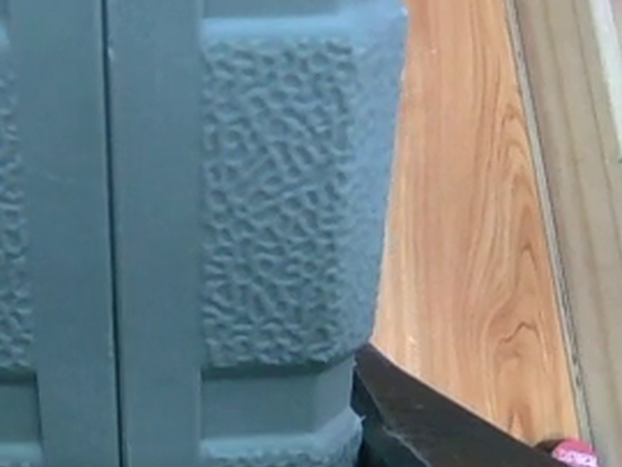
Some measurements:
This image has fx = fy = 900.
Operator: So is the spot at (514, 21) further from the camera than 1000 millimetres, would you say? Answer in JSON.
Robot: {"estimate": false}
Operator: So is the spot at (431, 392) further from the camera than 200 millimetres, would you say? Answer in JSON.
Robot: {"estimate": false}
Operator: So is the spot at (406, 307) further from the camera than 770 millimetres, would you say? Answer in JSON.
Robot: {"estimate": false}
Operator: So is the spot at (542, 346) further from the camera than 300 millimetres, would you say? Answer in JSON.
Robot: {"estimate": true}
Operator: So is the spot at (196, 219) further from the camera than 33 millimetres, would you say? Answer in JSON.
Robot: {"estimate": true}
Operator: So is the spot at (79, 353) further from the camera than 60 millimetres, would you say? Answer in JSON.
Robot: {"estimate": true}
